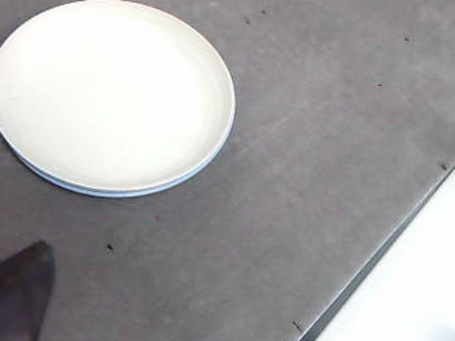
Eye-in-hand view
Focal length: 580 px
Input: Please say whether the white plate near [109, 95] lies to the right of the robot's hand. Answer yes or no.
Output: no
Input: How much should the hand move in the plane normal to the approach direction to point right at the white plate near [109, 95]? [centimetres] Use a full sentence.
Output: The gripper should go 14.6 centimeters to the left and 9.6 centimeters down.
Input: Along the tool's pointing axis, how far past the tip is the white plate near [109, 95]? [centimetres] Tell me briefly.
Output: Looks like 39.2 centimeters.
